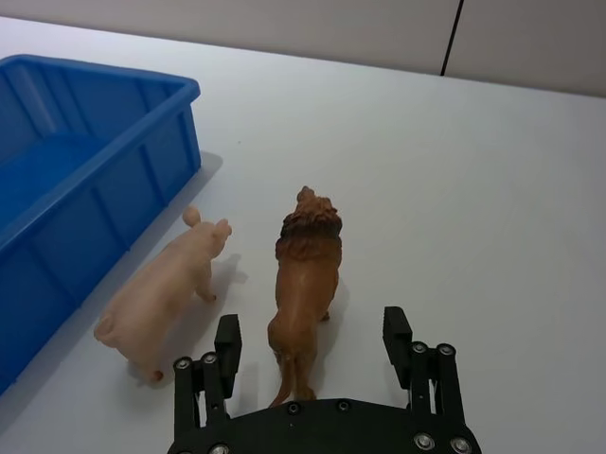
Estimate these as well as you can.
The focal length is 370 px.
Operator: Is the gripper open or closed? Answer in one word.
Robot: Open
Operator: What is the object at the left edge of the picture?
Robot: It is a blue plastic bin.
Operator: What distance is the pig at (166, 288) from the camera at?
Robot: ~17.7 cm
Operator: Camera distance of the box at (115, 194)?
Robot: ~22.6 cm
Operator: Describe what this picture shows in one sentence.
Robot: A black gripper is positioned near a toy lion and a toy pig on a white surface, with a blue plastic bin to the left.
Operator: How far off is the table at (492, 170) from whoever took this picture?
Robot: ~32.3 cm
